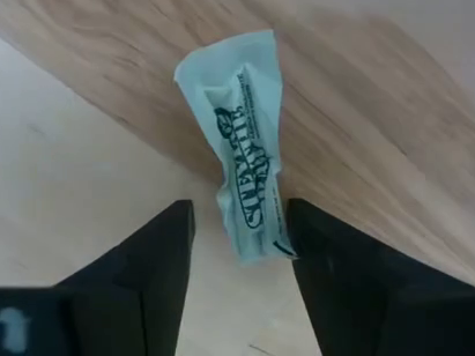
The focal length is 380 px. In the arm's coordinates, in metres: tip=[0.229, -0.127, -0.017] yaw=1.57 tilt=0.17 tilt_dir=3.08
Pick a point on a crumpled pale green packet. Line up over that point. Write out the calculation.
Crumpled pale green packet: pixel (247, 142)
Where the gripper would land: (240, 217)
Error right in the picture: about 0.000 m
Error up in the picture: about 0.023 m
Picture right, in the arm's axes = (cos(yaw), sin(yaw)) = (cos(1.57), sin(1.57)) = (0.001, 1.000)
Picture up, in the arm's axes = (-sin(yaw), cos(yaw)) = (-1.000, 0.001)
Move = error right * picture right + error up * picture up = 0.000 * (0.001, 1.000) + 0.023 * (-1.000, 0.001) = (-0.023, 0.000) m
New position = tip + move = (0.229, -0.127) + (-0.023, 0.000) = (0.206, -0.127) m
Distance to move = sqrt((-0.023)^2 + 0.000^2) = 0.023 m
Lined up already (within 0.02 m)? 0.023 >= 0.02, so no
